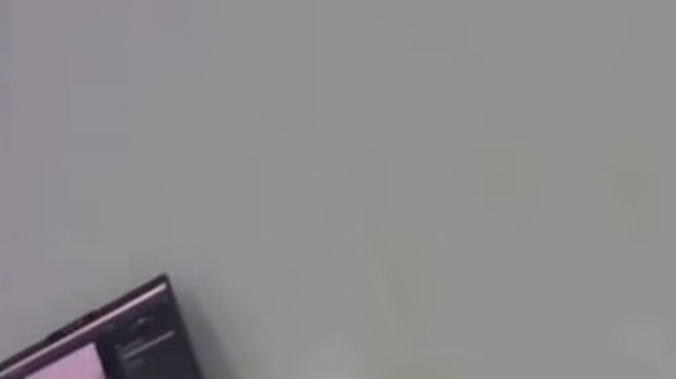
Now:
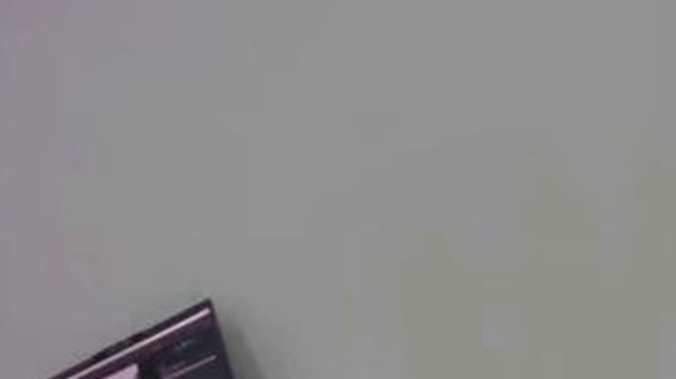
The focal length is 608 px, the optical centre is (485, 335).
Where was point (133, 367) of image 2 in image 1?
[90, 345]
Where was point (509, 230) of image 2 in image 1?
[465, 196]
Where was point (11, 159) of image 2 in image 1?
out of view
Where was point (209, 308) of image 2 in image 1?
[165, 283]
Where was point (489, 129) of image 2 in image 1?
[441, 94]
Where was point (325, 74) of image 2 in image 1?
[273, 40]
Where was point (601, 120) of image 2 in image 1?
[553, 83]
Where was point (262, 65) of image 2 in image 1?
[208, 31]
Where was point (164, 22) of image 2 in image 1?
out of view
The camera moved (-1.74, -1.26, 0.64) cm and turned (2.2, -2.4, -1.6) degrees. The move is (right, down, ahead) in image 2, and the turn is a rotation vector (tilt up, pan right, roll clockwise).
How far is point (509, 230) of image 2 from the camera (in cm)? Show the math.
Same point in image 1: (465, 196)
Lens distortion: small
Corrected for the turn = (465, 196) rotated by (-2.2, 2.4, 1.6) degrees = (494, 220)
Disparity in x = 494 − 509 = -15 px
Pixels from centre = 494 − 485 = 9 px
Depth = (focal length × move right − pixels from centre × move ahead) / disparity = (608 × (-1.74) − 9 × 0.64) / (-15) = (-1057.92 − 5.76) / (-15) = -1063.68 / (-15) = 70.9 cm
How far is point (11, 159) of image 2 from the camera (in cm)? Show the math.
Same point in image 1: out of view, so can't triangulate
Depth by eye ≈ 87.1 cm
